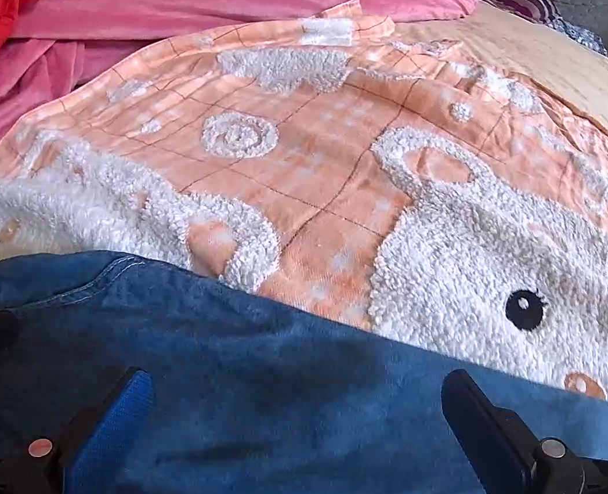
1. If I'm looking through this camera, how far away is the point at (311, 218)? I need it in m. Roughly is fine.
0.19m
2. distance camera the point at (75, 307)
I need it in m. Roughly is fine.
0.15m
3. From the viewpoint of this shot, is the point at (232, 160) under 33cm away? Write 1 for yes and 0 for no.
1
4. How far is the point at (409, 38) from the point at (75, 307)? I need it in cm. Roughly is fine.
54cm
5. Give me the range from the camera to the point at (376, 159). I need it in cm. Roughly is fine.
24cm
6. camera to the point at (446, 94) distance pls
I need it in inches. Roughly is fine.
11in
